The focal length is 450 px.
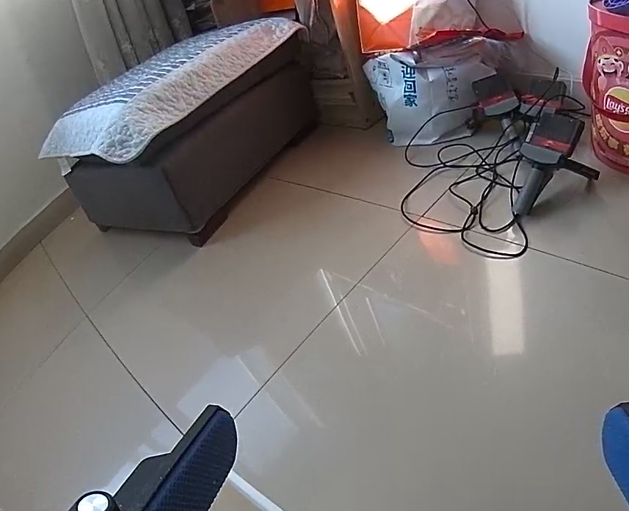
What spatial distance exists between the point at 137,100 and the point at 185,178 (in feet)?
0.67

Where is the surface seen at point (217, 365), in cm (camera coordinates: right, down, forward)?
(-17.0, 18.3, 74.8)

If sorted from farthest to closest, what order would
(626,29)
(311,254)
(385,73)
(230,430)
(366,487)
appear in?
(385,73), (311,254), (626,29), (366,487), (230,430)

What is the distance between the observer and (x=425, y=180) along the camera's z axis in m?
0.95

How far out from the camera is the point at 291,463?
0.57m

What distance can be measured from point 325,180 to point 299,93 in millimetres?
312

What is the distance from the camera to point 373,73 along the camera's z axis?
1.07 m

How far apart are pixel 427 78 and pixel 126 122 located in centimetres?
65.9

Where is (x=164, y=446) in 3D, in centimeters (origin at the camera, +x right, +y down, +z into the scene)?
(-25.6, 29.4, 65.8)

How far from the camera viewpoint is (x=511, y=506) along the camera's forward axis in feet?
1.39

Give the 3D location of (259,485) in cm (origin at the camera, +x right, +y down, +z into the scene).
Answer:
(-8.8, 30.6, 55.8)

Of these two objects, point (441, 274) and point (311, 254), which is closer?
point (441, 274)

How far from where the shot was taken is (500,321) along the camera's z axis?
2.030 feet

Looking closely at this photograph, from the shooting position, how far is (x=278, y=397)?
2.156ft

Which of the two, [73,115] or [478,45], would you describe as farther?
[73,115]

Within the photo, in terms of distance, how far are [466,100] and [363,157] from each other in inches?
11.32

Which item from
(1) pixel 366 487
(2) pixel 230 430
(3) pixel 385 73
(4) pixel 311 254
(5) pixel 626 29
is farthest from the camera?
(3) pixel 385 73

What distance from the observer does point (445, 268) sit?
2.406 ft

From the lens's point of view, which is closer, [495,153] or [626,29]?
[626,29]

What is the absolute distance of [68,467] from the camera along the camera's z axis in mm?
691

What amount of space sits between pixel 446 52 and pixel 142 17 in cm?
104.5

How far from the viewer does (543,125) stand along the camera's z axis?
0.76 meters

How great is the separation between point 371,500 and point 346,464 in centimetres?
6.2
